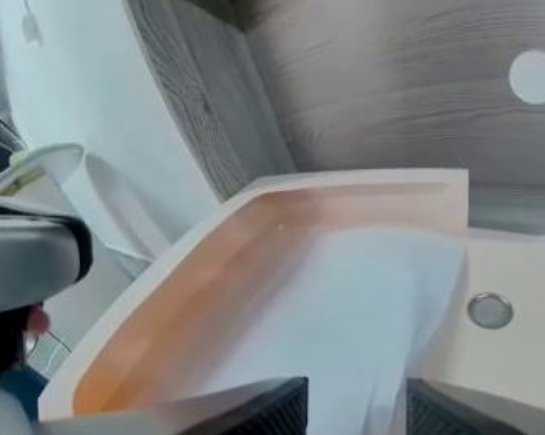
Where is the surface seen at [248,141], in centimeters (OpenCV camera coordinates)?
(-3.2, -9.3, 32.5)

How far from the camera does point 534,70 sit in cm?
13.0

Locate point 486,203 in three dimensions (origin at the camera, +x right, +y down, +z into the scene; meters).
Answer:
(0.207, -0.023, 0.192)

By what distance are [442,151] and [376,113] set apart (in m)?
0.086

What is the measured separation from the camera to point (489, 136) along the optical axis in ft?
0.614

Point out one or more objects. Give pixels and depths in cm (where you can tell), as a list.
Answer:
- round snap (490, 312): 10.5 cm
- sheet (366, 312)

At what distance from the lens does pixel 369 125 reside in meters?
0.273

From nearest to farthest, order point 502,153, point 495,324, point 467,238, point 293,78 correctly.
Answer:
point 495,324
point 467,238
point 502,153
point 293,78

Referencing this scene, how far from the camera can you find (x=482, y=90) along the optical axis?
173 millimetres

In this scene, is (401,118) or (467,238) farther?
(401,118)

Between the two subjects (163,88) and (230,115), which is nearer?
(163,88)

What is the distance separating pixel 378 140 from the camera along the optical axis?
276 millimetres

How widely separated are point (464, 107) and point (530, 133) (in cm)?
7.2

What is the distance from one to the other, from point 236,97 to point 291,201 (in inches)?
6.19

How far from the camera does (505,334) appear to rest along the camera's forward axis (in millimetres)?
90

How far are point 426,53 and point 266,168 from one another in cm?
22.9

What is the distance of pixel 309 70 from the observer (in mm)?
284

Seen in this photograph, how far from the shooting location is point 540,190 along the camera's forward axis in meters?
0.164
